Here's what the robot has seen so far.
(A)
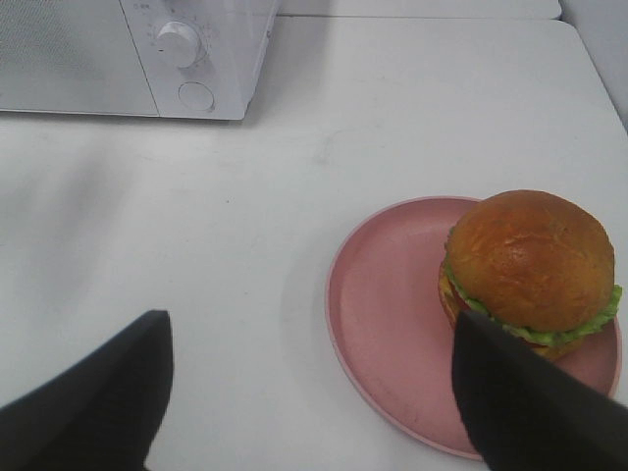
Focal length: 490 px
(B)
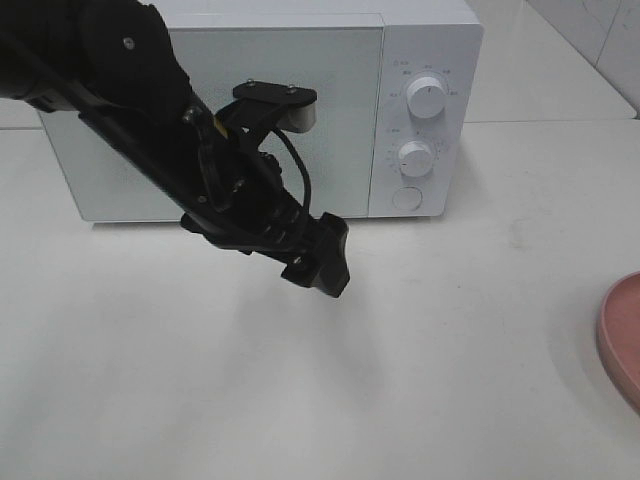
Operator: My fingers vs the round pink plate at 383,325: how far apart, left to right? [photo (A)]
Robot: right by 5.7 centimetres
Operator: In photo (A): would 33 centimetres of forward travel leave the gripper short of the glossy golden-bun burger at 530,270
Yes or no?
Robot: no
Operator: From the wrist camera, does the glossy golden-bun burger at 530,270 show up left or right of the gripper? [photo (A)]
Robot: right
